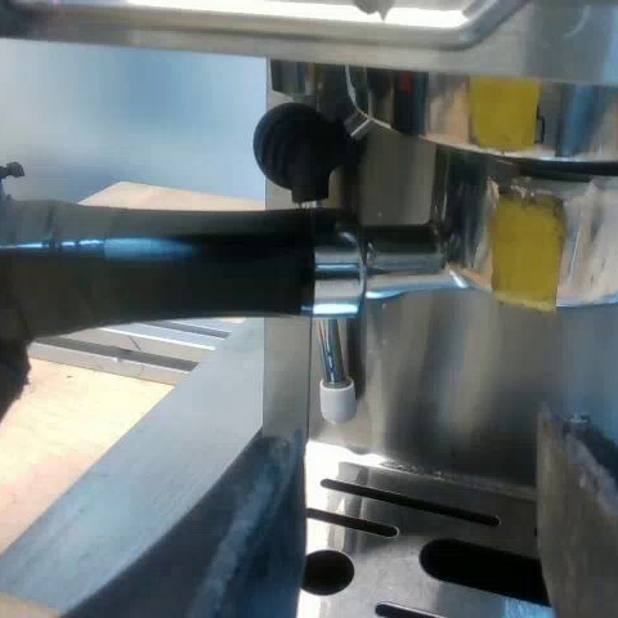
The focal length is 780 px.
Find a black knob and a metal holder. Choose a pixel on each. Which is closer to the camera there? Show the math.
Black knob: at (295, 144), depth ≈ 24.5 cm
Metal holder: at (591, 259), depth ≈ 17.3 cm
Compare the depths: 17.3 < 24.5
Answer: metal holder
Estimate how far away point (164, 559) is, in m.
0.090
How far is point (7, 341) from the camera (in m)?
0.175
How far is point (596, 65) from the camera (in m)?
0.112
